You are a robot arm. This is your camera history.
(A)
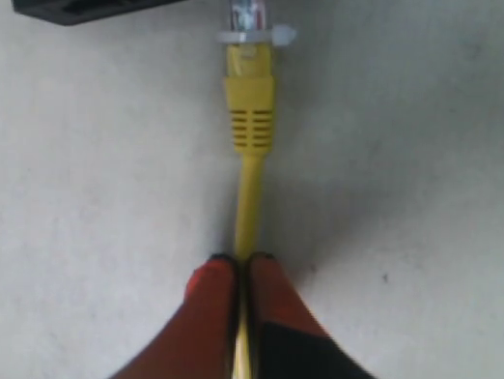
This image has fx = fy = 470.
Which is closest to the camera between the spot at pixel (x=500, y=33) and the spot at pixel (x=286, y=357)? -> spot at pixel (x=286, y=357)
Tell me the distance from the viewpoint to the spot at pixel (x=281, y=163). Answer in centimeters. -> 12.3
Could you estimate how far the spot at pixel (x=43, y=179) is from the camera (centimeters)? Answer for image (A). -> 13.1
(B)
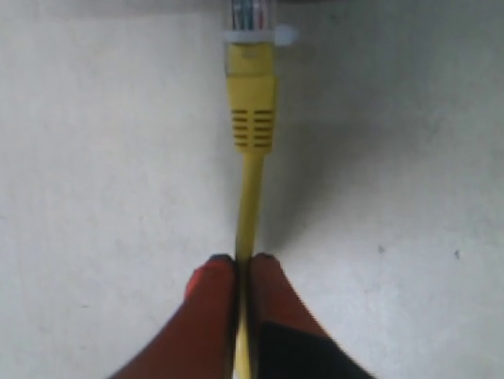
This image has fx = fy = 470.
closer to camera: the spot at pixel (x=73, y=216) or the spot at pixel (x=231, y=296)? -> spot at pixel (x=231, y=296)
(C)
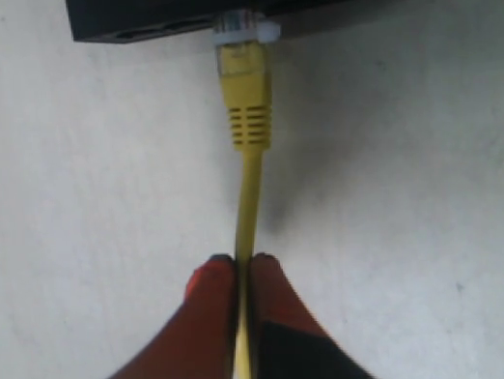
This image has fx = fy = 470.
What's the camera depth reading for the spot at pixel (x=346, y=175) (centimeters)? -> 13.2
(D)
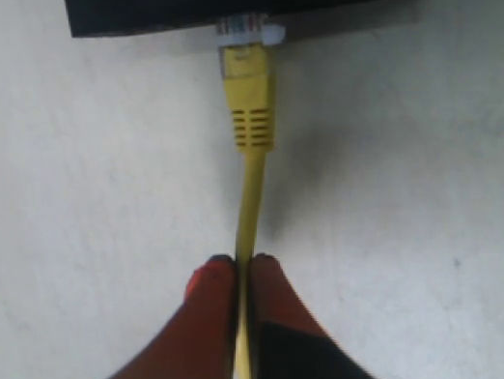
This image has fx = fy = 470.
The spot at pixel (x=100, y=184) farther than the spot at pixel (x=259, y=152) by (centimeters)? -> 4.6
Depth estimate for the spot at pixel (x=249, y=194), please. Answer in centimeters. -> 11.4
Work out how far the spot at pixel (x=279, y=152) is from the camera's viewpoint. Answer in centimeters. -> 13.4
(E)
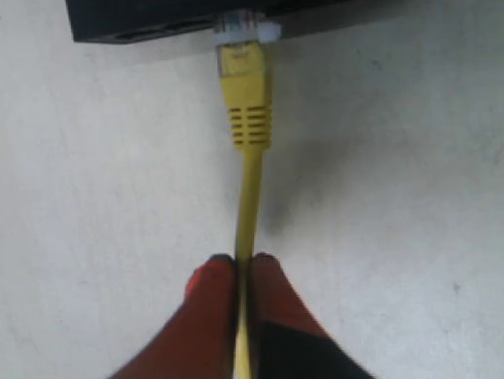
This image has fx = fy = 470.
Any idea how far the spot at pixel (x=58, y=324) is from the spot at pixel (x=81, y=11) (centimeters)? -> 12.2
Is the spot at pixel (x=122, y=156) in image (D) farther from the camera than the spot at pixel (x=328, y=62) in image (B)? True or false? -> true
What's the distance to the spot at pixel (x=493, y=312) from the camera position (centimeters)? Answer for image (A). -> 12.5
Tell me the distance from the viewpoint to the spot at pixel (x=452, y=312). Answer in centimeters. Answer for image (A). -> 12.6
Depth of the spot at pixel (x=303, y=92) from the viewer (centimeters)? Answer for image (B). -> 12.4
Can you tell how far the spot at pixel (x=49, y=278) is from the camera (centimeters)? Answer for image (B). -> 16.2
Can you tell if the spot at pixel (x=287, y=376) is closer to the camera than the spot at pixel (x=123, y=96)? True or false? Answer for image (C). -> true
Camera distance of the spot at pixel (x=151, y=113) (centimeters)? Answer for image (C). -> 14.7
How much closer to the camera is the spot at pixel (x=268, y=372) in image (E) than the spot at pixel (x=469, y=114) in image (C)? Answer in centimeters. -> 4.7
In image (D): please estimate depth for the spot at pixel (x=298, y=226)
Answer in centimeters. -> 13.8
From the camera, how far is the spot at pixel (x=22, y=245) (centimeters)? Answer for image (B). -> 16.1
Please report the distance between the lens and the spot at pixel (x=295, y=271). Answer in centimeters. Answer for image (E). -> 14.4
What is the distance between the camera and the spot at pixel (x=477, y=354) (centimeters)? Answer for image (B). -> 13.5
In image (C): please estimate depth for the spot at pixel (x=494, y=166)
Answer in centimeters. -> 12.0
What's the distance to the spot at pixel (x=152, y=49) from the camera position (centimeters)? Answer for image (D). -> 13.8
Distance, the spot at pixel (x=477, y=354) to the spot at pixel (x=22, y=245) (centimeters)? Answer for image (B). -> 14.3
